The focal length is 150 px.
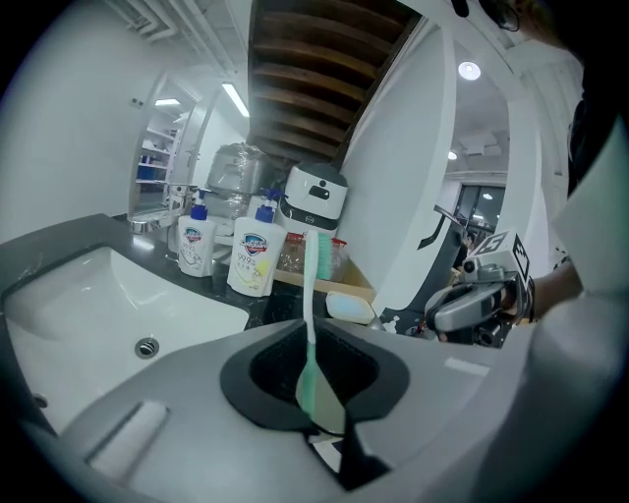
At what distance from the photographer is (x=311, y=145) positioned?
1803mm

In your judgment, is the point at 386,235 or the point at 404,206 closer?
the point at 404,206

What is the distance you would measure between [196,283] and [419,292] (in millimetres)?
1314

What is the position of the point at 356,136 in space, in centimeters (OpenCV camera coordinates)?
(63.3, -165.4, 178.7)

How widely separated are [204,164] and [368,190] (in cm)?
239.1

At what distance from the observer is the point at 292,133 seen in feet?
5.64

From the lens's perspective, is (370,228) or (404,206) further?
(370,228)

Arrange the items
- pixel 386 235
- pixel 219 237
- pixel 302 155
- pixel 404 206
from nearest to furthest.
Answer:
pixel 404 206
pixel 386 235
pixel 219 237
pixel 302 155

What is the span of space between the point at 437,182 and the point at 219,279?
873mm

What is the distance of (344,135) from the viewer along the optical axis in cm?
157.8

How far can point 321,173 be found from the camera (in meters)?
1.12

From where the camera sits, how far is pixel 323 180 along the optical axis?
1.12 m

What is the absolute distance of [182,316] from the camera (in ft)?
0.64

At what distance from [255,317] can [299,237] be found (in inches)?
28.76

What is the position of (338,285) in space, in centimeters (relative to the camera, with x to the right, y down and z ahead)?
(11.4, 15.5, 63.1)

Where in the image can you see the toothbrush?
[310,295]

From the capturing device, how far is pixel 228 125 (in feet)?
6.57

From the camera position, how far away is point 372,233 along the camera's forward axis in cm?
86.6
